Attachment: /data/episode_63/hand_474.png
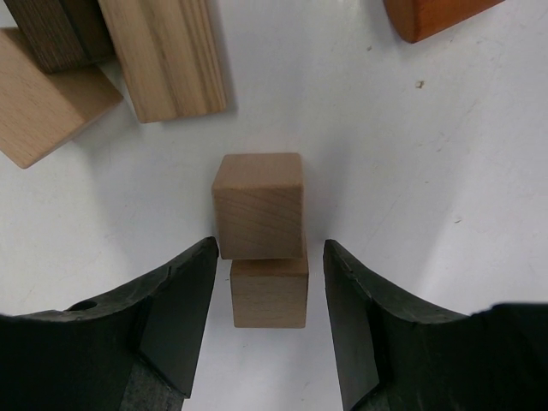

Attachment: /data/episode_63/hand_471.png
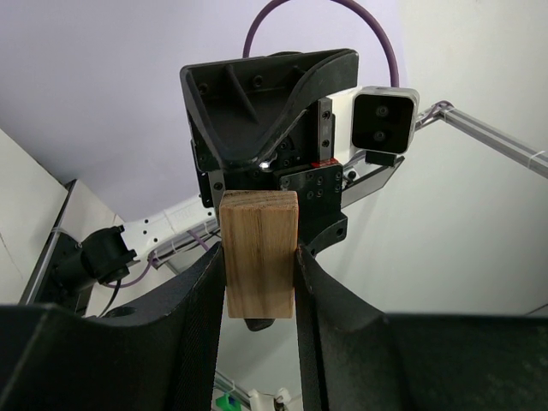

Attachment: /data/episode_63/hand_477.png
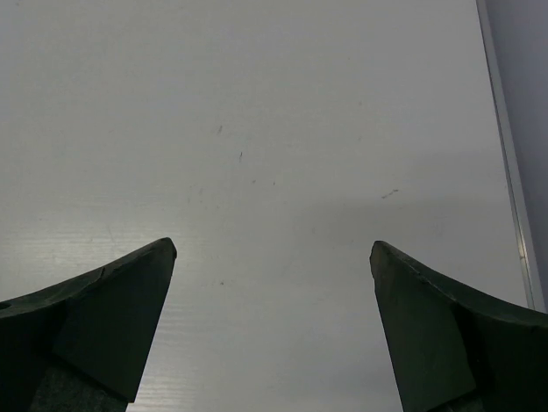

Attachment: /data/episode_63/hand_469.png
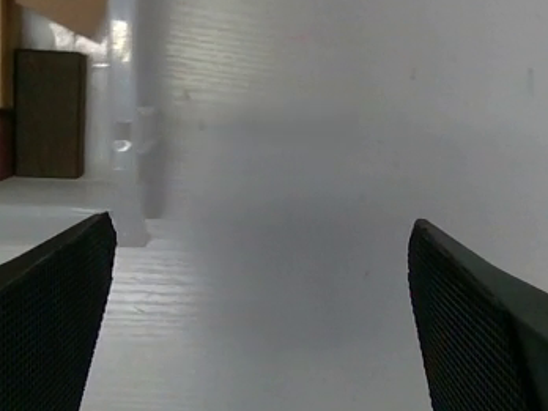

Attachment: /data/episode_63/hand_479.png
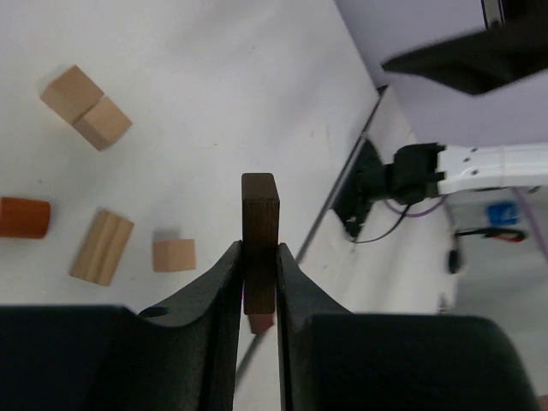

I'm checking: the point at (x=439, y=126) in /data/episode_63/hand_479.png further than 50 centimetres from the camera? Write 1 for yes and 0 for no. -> 1
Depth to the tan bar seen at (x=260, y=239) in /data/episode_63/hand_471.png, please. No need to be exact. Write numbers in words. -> Fourteen centimetres
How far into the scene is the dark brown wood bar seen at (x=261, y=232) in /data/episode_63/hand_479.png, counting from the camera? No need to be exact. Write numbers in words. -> Fourteen centimetres
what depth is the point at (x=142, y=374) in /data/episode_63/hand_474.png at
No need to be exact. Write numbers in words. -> Seven centimetres
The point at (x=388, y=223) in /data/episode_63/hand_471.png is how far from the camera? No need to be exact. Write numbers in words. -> One hundred fourteen centimetres
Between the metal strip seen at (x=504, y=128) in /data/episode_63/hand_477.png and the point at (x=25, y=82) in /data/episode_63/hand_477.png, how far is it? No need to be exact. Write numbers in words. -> Fifty centimetres
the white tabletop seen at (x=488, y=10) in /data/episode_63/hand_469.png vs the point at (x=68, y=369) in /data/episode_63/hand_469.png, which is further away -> The white tabletop seen at (x=488, y=10) in /data/episode_63/hand_469.png
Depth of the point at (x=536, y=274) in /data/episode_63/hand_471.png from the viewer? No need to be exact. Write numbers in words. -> One hundred sixty-six centimetres
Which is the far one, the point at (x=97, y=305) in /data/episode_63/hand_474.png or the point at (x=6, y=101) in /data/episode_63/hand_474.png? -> The point at (x=6, y=101) in /data/episode_63/hand_474.png
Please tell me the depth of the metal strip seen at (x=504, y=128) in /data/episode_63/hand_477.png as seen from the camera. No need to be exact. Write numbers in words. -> Thirty-five centimetres
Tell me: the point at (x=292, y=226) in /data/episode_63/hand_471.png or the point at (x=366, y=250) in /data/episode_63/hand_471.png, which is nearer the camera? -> The point at (x=292, y=226) in /data/episode_63/hand_471.png
